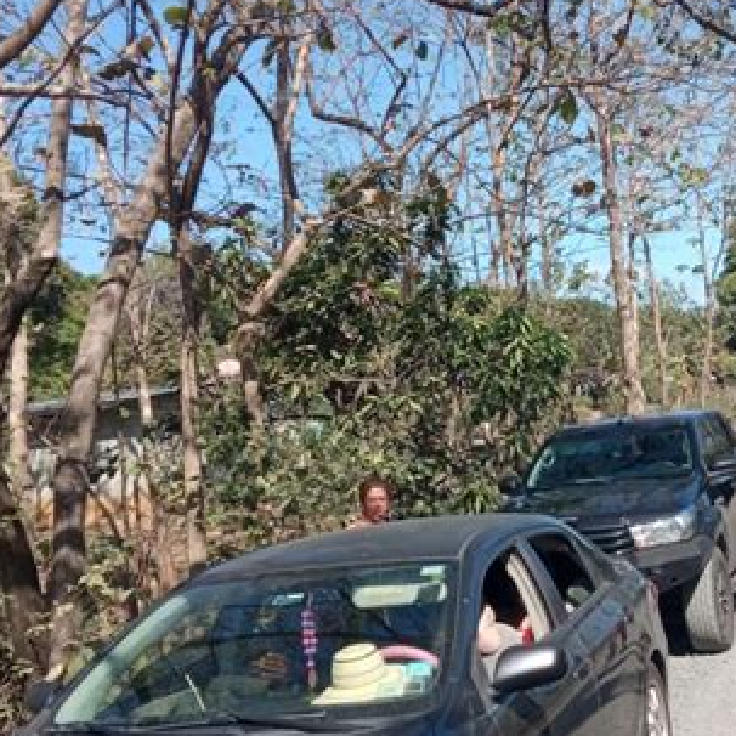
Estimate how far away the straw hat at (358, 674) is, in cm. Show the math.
Edge pixels: (312, 700), (403, 693)
Actual size ≈ 28.6 cm
Size in pixels = √((403 - 312)² + (700 - 693)²) = 91 px
Focal length ≈ 1240 px
Depth = focal length · actual size / size in pixels = 1240 · 28.6 / 91 = 389.7 cm
